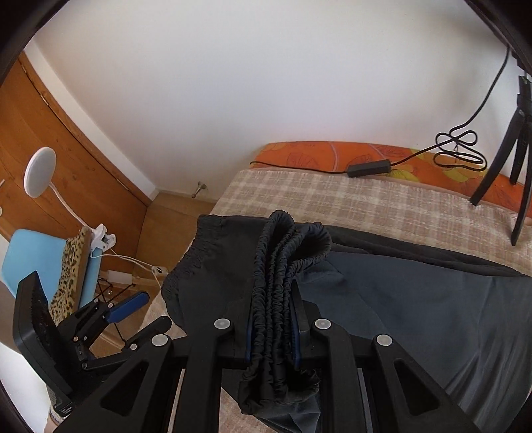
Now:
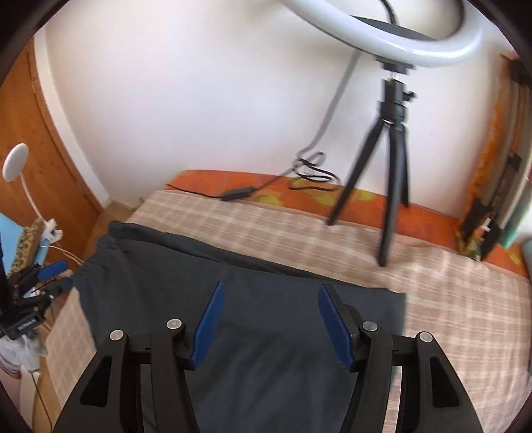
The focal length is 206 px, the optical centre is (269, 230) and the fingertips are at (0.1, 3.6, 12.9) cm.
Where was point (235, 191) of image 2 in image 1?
[366, 166]
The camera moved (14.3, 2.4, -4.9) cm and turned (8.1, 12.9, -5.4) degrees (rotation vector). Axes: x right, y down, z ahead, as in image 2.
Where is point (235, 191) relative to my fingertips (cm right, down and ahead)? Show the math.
In image 1: (366, 166)
Lens distortion: too large to triangulate
Depth ≈ 34.9 cm
Right of the camera ≈ -5.9 cm
Down from the camera ≈ -6.7 cm
From the fingertips = (right, down, depth) − fingertips = (-5.9, -6.7, 34.9) − (0.1, 3.6, 12.9) = (-6.0, -10.3, 22.0) cm
Is that point where the fingertips would close? no
